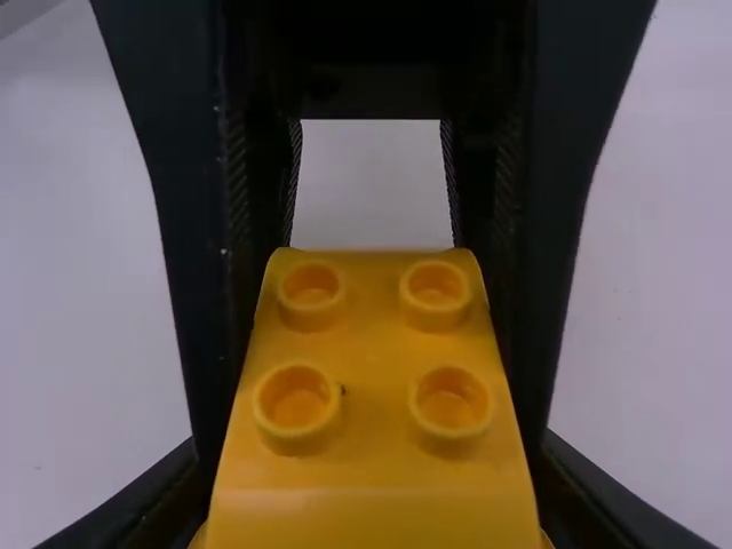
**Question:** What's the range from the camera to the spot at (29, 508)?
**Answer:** That's 0.099 metres.

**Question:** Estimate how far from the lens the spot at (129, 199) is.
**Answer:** About 0.179 metres.

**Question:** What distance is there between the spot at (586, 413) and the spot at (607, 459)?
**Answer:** My estimate is 0.012 metres.

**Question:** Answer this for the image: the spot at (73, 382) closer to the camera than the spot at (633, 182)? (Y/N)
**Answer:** Y

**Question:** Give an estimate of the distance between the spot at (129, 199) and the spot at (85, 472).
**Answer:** Somewhere around 0.112 metres.

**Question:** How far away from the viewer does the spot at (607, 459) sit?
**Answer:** That's 0.106 metres.

